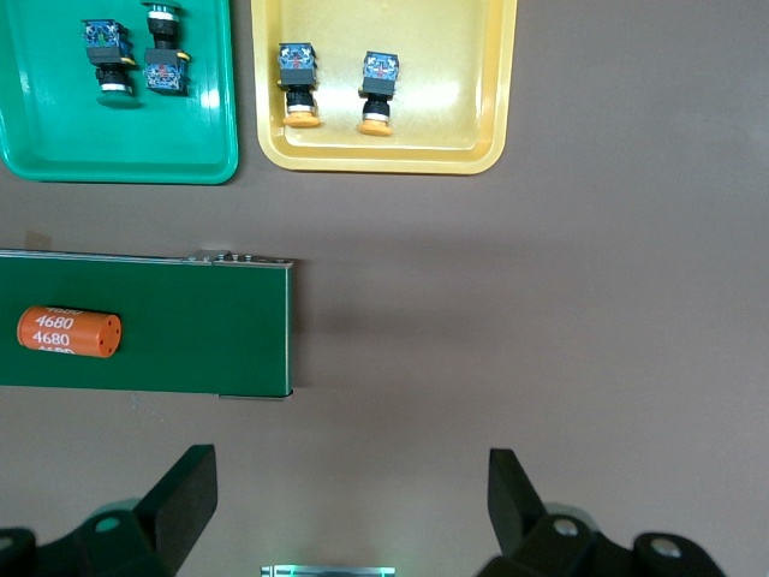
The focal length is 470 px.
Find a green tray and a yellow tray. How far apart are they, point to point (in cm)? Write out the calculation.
Green tray: at (207, 321), depth ≈ 50.3 cm
Yellow tray: at (452, 45), depth ≈ 49.8 cm
Offset across the image ≈ 39.9 cm
Depth offset = 50.3 − 49.8 = 0.5 cm
Straight-line distance = √(offset across the image² + depth offset²) = √(39.9² + 0.5²) = 39.9 cm
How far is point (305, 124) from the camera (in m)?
0.501
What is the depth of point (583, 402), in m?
0.618
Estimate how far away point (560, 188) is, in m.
0.542
